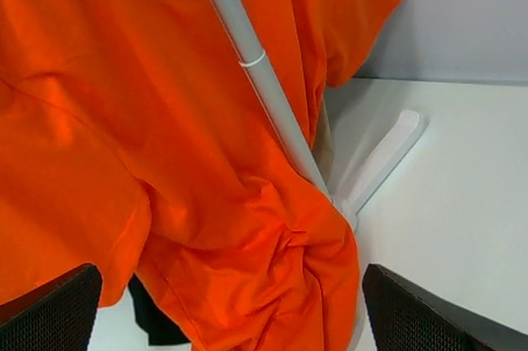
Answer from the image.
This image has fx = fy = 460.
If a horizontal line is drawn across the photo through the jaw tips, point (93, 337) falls below it.
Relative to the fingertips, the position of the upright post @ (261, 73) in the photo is higher.
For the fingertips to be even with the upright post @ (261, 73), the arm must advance 10.1 inches.
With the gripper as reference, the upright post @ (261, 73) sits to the right.
